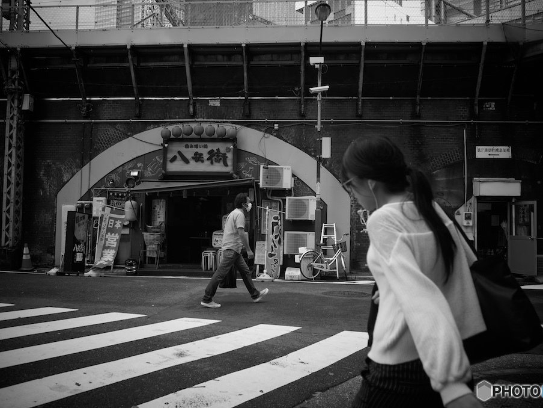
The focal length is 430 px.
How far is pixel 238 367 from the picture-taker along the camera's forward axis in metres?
4.57

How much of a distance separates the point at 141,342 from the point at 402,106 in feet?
43.1

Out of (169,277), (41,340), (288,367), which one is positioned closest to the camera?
(288,367)

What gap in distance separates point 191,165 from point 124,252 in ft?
13.3

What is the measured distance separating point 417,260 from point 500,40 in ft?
51.2

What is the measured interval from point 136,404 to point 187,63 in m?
13.8

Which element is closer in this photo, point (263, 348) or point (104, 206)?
point (263, 348)

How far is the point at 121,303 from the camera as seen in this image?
853cm

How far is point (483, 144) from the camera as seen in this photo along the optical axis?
601 inches

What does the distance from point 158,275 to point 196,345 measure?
9863 millimetres

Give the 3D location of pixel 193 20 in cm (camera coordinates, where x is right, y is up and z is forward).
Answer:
(-282, 659, 1550)

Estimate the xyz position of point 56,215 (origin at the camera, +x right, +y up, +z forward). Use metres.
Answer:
(-8.12, -0.42, 16.26)

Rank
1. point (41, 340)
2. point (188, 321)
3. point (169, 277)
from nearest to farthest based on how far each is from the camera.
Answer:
point (41, 340) → point (188, 321) → point (169, 277)

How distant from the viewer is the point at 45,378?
4133mm

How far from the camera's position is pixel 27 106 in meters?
15.8

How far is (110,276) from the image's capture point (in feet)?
45.7

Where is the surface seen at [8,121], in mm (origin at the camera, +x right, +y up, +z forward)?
(-9568, 2986, 15717)

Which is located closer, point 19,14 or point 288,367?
point 288,367

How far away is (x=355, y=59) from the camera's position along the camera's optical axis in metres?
15.2

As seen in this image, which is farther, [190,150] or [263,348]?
[190,150]

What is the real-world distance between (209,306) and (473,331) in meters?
6.96

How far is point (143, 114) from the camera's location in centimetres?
1639

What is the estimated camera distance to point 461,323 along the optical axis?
1.56 m
